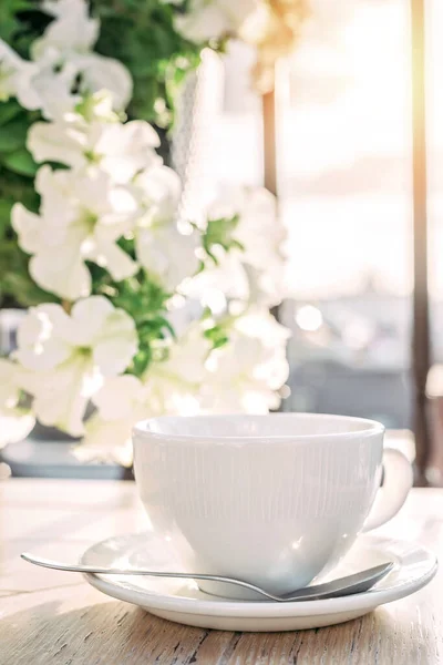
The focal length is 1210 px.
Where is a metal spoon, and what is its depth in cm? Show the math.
Location: (290, 596)
Edge pixels: (21, 556), (383, 576)
Size in pixels = sqrt((383 - 21)^2 + (576 - 556)^2) = 363 px
Physical size: about 14.4 cm
Distance from the camera = focal length * physical size / size in pixels = 1210 * 14.4 / 363 = 48.0 cm
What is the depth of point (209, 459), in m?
0.466
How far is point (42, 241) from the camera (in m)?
0.561
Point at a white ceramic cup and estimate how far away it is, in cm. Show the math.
Location: (266, 491)
Edge pixels: (140, 493), (408, 491)
Size in pixels = sqrt((408 - 140)^2 + (493 - 491)^2) = 268 px
Physical size: about 10.6 cm
Distance from the camera = focal length * physical size / size in pixels = 1210 * 10.6 / 268 = 47.9 cm
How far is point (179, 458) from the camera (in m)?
0.473
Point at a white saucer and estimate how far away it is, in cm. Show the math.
Location: (255, 613)
Edge pixels: (85, 576), (421, 586)
Size in pixels = sqrt((421 - 85)^2 + (586 - 576)^2) = 336 px
Physical size: about 12.9 cm
Distance from the camera = focal length * physical size / size in pixels = 1210 * 12.9 / 336 = 46.5 cm
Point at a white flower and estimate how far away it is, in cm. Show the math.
Location: (72, 357)
Edge pixels: (35, 413), (107, 300)
Size in pixels = sqrt((107 - 35)^2 + (413 - 300)^2) = 134 px
Physical size: about 6.2 cm
Distance from the camera = focal length * physical size / size in pixels = 1210 * 6.2 / 134 = 56.0 cm
